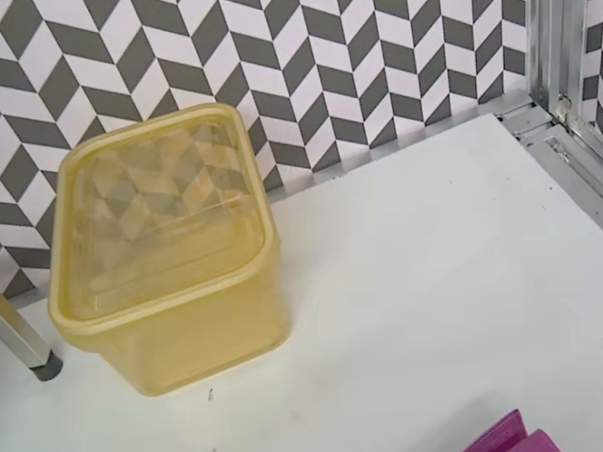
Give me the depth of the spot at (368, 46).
Depth: 44.4 centimeters.
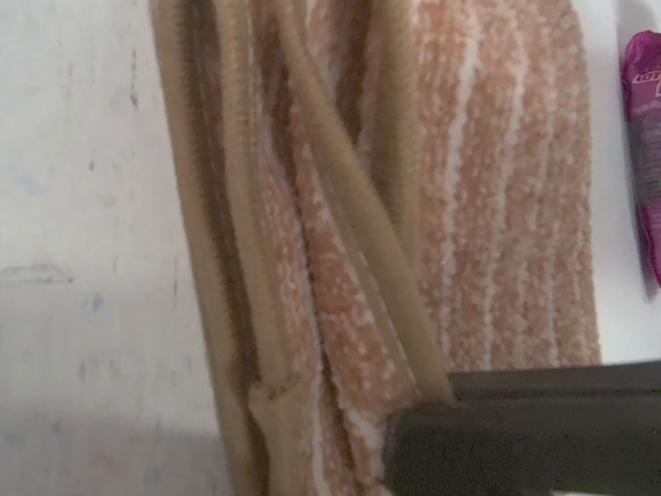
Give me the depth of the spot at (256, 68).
Depth: 8.9 centimeters.
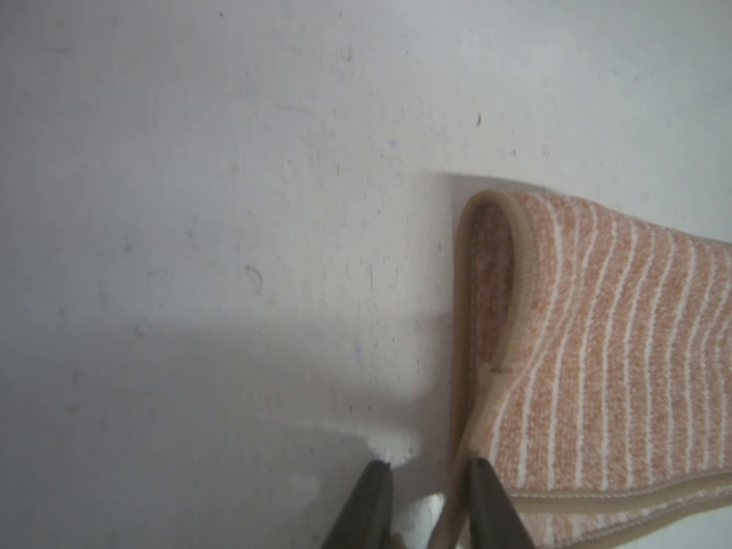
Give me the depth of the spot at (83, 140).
Depth: 8.9 centimeters.
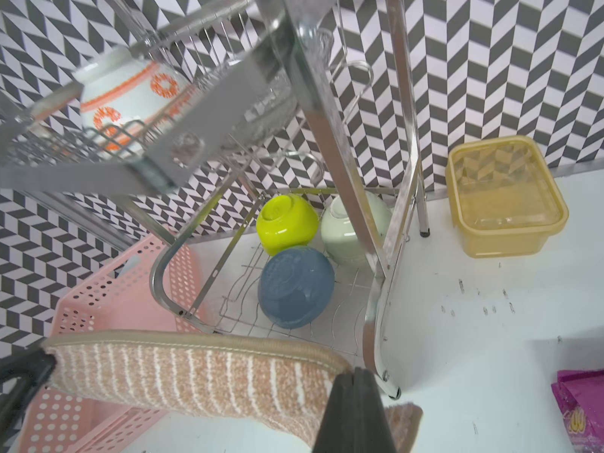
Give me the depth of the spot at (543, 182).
Depth: 29.1 centimeters.
